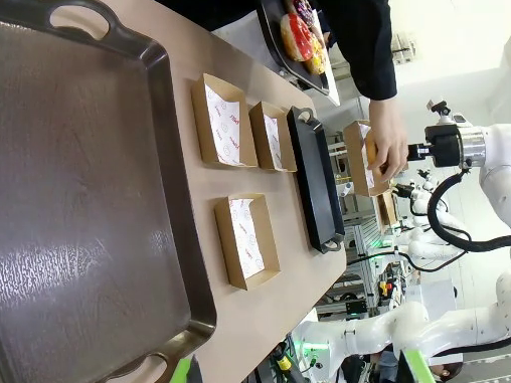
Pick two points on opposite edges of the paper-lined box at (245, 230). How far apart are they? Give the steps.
Actual size: about 15.5 cm
Edges: (237, 194), (257, 286)
Size in pixels = sqrt((257 - 237)^2 + (286 - 194)^2) = 94 px
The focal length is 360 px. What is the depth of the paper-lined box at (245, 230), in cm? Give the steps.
Distance = focal length * actual size / size in pixels = 360 * 15.5 / 94 = 59.4 cm
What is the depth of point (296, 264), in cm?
79.9
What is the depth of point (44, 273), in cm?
24.9
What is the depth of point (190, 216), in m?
0.430
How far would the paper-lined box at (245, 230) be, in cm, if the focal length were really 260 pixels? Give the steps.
Distance = focal length * actual size / size in pixels = 260 * 15.5 / 94 = 42.9 cm
